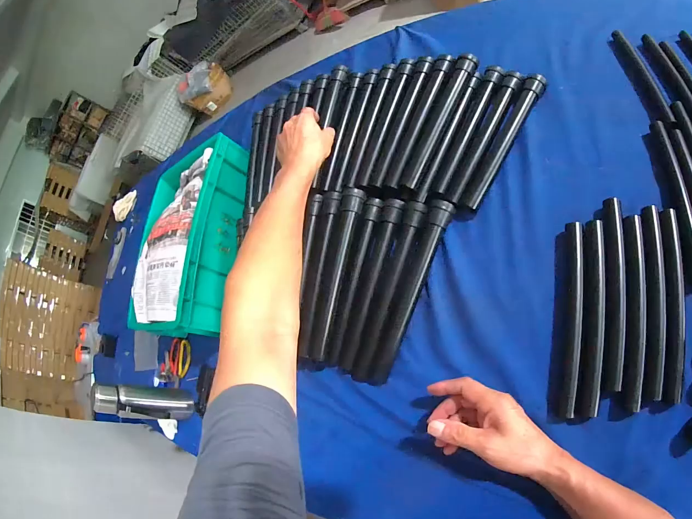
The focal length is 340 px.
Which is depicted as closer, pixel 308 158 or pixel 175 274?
pixel 308 158

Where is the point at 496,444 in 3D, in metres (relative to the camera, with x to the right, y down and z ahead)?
(0.134, 0.172, 0.253)

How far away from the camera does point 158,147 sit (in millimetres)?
2638

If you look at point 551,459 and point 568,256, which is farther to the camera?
point 568,256

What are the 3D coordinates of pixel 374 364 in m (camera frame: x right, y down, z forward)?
(0.035, 0.139, 0.430)

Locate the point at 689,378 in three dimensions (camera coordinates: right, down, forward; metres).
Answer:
(0.362, 0.126, 0.198)

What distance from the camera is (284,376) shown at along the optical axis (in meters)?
0.270

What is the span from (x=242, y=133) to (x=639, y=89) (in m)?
0.928

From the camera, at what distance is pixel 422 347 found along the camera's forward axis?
404 millimetres

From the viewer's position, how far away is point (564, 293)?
317 mm

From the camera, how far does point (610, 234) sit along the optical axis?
29.4 centimetres

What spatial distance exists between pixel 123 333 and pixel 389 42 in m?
1.227

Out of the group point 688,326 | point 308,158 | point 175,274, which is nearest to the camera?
point 688,326

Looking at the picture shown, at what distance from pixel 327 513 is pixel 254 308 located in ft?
1.151

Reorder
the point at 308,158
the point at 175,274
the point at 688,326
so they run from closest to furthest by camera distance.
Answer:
the point at 688,326 < the point at 308,158 < the point at 175,274

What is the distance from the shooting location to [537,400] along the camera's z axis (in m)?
0.306

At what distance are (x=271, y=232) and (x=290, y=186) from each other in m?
0.077

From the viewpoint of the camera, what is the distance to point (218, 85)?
2639 mm

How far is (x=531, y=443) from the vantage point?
245mm

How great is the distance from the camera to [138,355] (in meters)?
0.858

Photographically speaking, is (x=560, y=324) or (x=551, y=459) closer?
(x=551, y=459)

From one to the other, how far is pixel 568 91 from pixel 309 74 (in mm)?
618

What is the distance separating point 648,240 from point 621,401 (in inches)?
7.19
